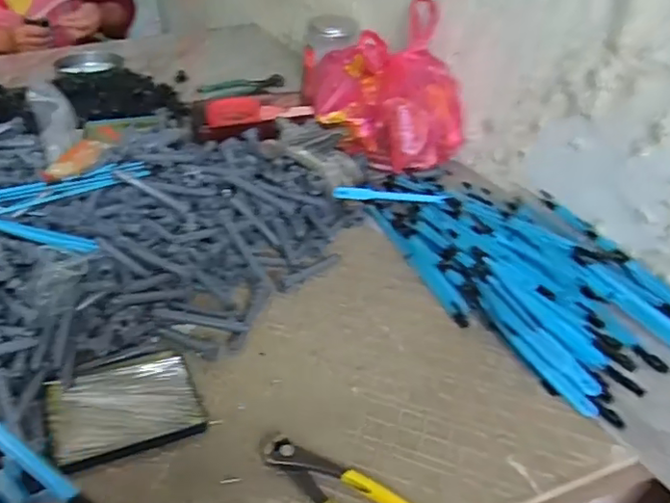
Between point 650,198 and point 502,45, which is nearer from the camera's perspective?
point 650,198

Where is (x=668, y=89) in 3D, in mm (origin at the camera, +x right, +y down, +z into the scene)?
(302, -150, 642)

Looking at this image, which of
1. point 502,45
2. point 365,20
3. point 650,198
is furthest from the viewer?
point 365,20

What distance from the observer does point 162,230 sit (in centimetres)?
62.4

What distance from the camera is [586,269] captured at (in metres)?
0.659

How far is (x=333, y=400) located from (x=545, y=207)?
0.414m

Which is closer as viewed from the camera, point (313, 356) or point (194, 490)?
point (194, 490)

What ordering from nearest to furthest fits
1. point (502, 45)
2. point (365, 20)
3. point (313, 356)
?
point (313, 356)
point (502, 45)
point (365, 20)

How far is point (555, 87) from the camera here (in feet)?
2.444

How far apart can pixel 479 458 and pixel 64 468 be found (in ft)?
1.075

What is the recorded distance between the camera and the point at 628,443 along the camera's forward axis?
1.670ft

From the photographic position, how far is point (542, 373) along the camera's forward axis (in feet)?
1.805

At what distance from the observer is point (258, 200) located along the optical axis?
0.685 m

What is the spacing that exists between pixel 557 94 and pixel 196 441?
570 millimetres

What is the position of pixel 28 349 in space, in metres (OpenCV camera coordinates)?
(-0.277, 0.088, 0.467)

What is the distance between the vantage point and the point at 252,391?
0.499 meters

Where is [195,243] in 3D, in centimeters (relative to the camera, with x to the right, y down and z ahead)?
(-15.8, -0.9, 62.3)

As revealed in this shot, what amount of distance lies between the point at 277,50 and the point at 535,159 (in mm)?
679

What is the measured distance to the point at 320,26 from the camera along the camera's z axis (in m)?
1.011

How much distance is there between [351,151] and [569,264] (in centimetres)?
31.2

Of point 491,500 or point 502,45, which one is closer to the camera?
point 491,500

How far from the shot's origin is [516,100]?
0.797 m

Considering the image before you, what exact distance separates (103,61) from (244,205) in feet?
1.990
